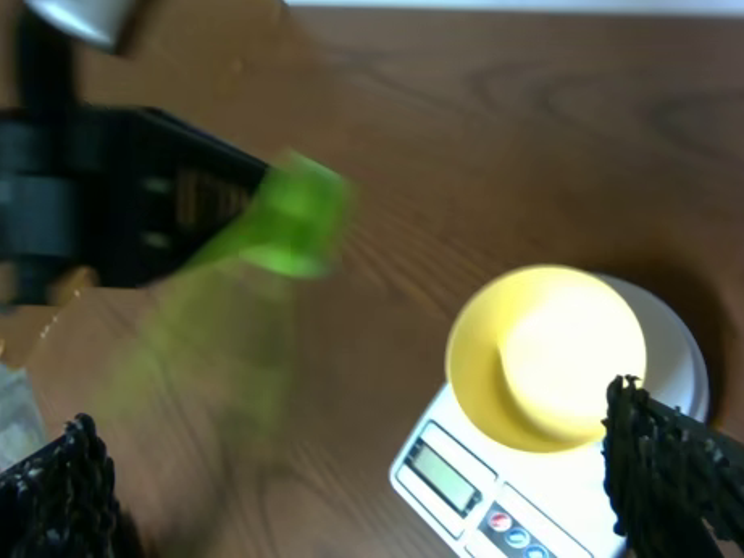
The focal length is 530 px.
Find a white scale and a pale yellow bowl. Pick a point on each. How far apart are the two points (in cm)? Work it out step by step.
White scale: pixel (512, 503), depth ≈ 34.7 cm
Pale yellow bowl: pixel (544, 334), depth ≈ 36.2 cm
Gap across the image ≈ 11.4 cm
Depth gap = 36.2 - 34.7 = 1.5 cm
Total distance = sqrt(gap across the image^2 + depth gap^2) = sqrt(11.4^2 + 1.5^2) = 11.5 cm
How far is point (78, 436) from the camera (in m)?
0.09
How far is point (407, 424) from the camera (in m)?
0.44
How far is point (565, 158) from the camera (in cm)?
46.7
